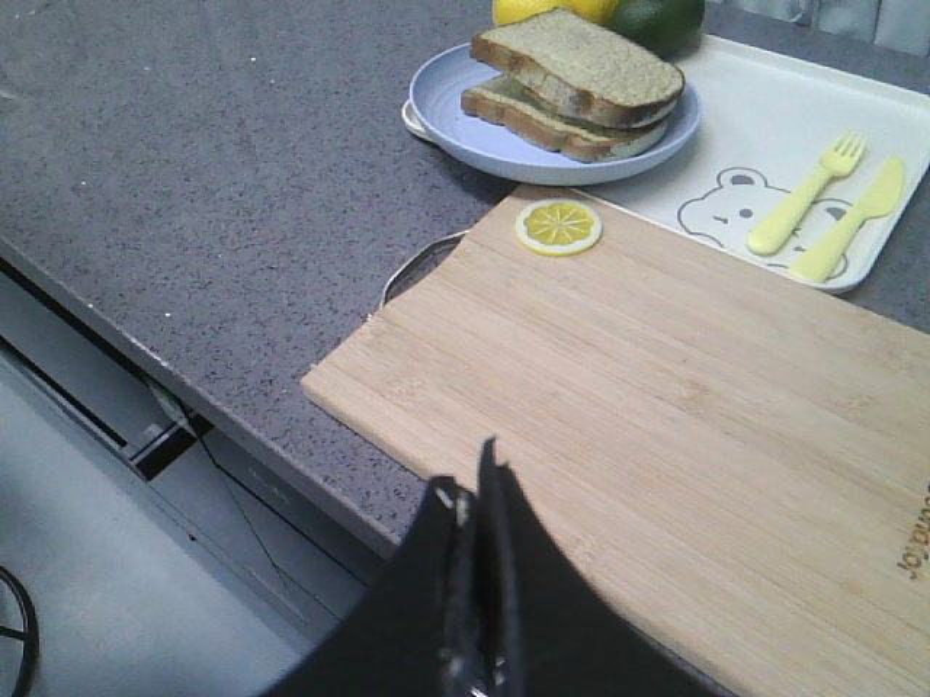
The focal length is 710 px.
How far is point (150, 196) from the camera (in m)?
0.56
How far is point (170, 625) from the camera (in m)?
1.20
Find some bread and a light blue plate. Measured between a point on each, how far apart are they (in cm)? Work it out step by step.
Bread: pixel (499, 100), depth ~ 55.8 cm
Light blue plate: pixel (486, 145), depth ~ 55.4 cm
Gap across the image ~ 3.7 cm
Depth gap = 55.8 - 55.4 = 0.4 cm
Distance = sqrt(gap across the image**2 + depth gap**2) = sqrt(3.7**2 + 0.4**2) = 3.7 cm
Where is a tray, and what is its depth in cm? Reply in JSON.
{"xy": [776, 109], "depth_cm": 59.5}
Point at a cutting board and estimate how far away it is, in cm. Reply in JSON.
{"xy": [708, 424], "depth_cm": 37.8}
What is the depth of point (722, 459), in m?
0.36
